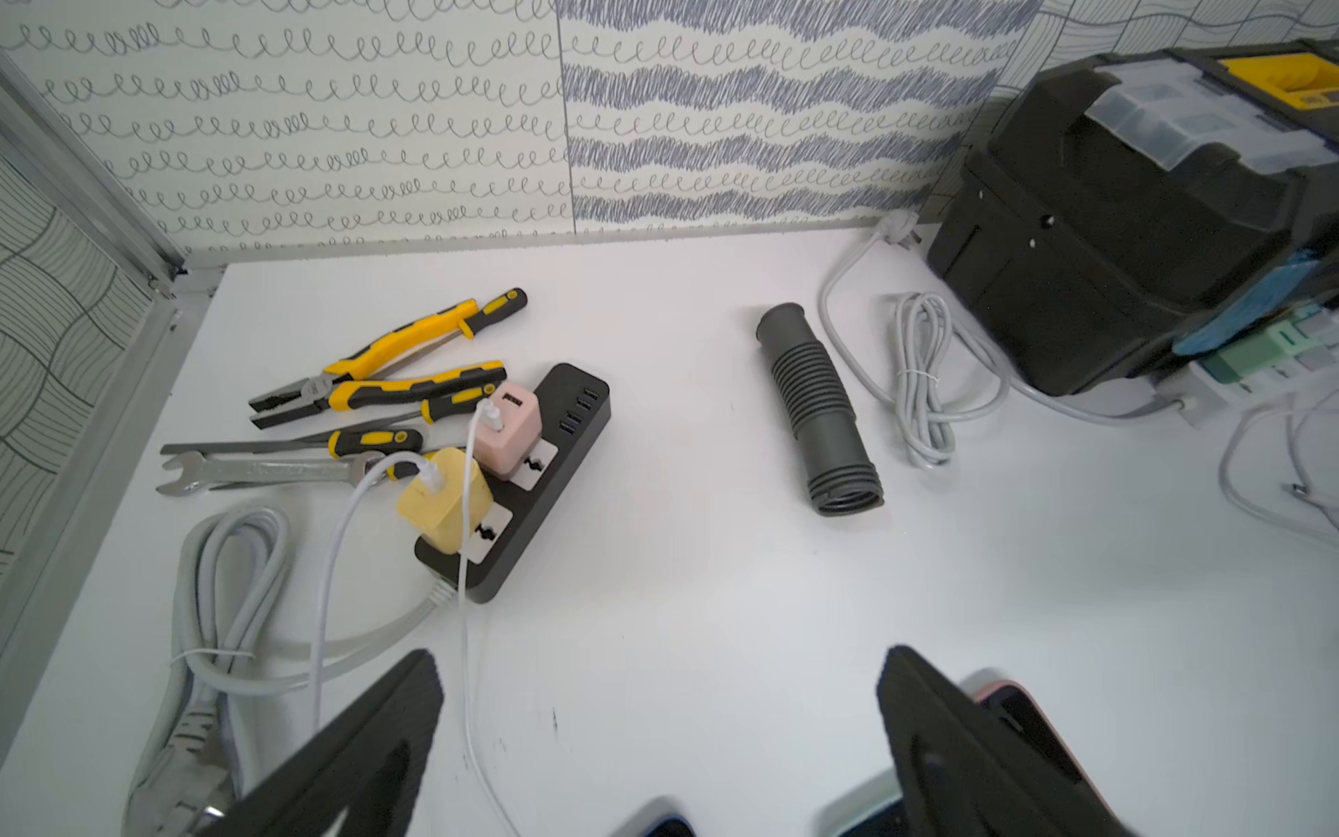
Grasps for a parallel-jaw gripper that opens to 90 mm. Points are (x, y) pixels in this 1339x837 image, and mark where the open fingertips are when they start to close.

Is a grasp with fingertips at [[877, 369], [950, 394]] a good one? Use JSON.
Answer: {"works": true}

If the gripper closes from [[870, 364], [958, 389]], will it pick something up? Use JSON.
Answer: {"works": true}

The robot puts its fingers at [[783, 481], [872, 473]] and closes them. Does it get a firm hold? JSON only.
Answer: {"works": false, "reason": "off_balance"}

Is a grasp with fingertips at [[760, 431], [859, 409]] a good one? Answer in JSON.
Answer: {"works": true}

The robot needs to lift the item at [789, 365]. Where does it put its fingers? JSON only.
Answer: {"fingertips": [[758, 403], [860, 415]]}

